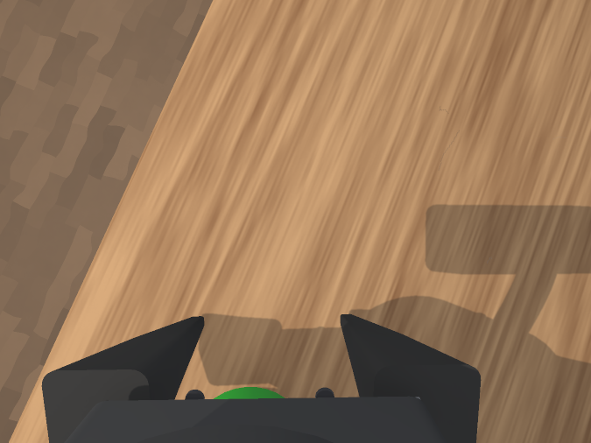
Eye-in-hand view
**Question:** Does the surface at (155, 42) appear deeper in the image than the surface at (391, 192)? (yes/no)
**Answer:** yes

**Question:** For this image, determine the depth of the surface at (148, 152). Use millimetres.
**Answer:** 166

**Question:** how far away is the surface at (516, 416) from the camera in this shot
Use millimetres.
**Answer:** 176

**Question:** how far away is the surface at (388, 87) from the camera in this shot
Use millimetres.
**Answer:** 180

**Question:** From this vantage point, how far off is the surface at (513, 152), in millimetres?
**Answer:** 185

**Question:** How far away does the surface at (316, 274) sit from the point where this was shot, in millimetres?
**Answer:** 170

